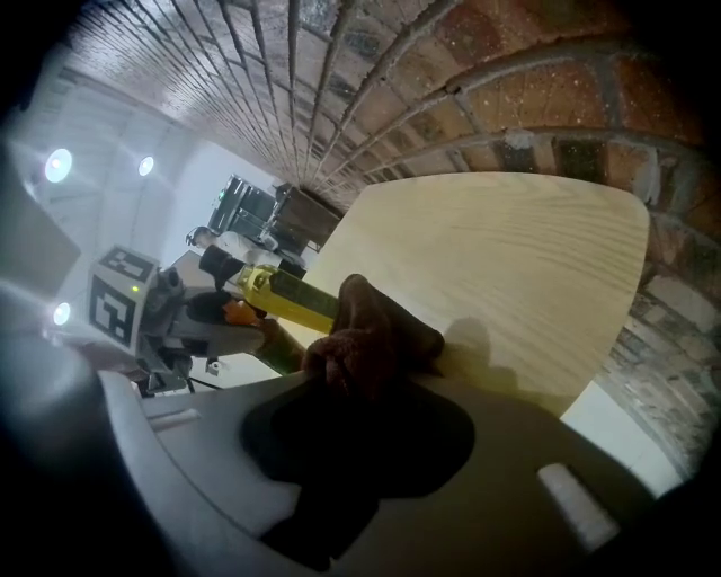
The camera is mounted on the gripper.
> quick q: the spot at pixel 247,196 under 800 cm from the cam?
yes
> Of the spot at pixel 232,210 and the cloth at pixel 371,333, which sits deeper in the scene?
the spot at pixel 232,210
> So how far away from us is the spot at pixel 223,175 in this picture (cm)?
357.5 cm
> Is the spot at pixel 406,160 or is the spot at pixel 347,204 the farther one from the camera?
the spot at pixel 347,204
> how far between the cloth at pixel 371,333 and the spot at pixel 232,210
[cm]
590.5 cm
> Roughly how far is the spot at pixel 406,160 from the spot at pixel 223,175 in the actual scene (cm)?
587.5 cm
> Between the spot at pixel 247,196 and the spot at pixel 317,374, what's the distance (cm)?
578.3 cm
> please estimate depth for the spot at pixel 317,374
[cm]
8.4 cm
